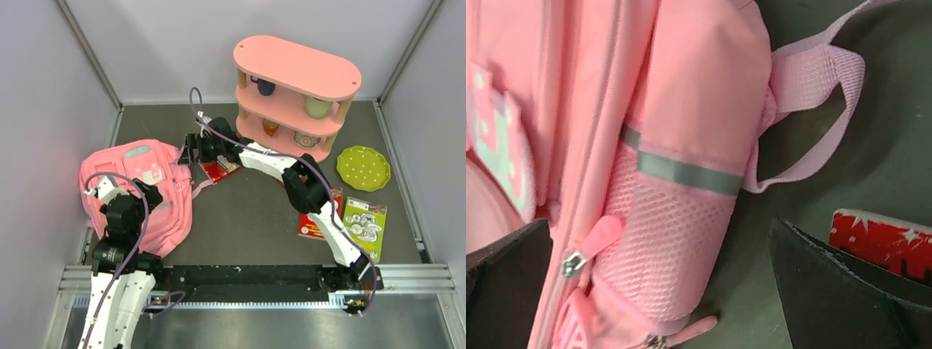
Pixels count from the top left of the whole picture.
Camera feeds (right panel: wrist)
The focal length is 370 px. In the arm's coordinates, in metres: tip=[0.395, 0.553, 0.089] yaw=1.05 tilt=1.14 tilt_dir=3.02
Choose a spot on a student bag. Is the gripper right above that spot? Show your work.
Student bag: at (680, 68)
Where the gripper would land: (678, 225)
Gap right in the image ≈ 0.009 m
Gap up in the image ≈ 0.063 m
Image right, in the arm's axes = (cos(yaw), sin(yaw)) = (cos(1.05), sin(1.05)) = (0.498, 0.867)
Image up, in the arm's axes = (-sin(yaw), cos(yaw)) = (-0.867, 0.498)
Move = gap right × image right + gap up × image up = 0.009 × (0.498, 0.867) + 0.063 × (-0.867, 0.498) = (-0.050, 0.039) m
Target = tip + move = (0.395, 0.553) + (-0.050, 0.039) = (0.345, 0.592) m
Distance to move = √((-0.050)² + 0.039²) = 0.063 m
Lined up (within 0.02 m)? 0.063 ≥ 0.02, so no
